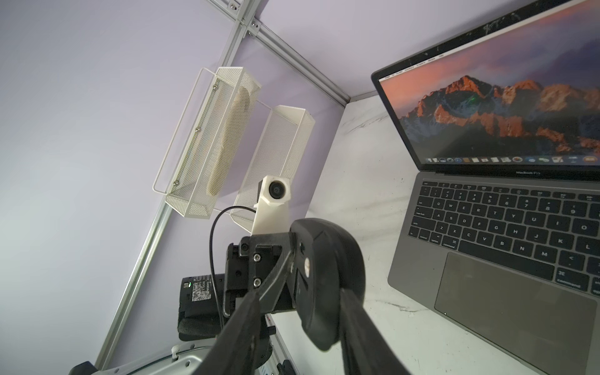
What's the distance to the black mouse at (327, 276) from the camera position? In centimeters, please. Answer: Roughly 10.5 centimeters.
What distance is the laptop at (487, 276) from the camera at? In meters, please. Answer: Roughly 0.287 meters.
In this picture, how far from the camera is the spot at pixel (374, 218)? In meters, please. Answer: Roughly 0.473 meters.
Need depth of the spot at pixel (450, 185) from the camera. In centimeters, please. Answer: Roughly 36.1 centimeters.
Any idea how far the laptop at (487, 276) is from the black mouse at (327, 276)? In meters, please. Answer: Roughly 0.315 meters.
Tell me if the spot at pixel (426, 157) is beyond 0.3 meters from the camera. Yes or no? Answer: Yes.
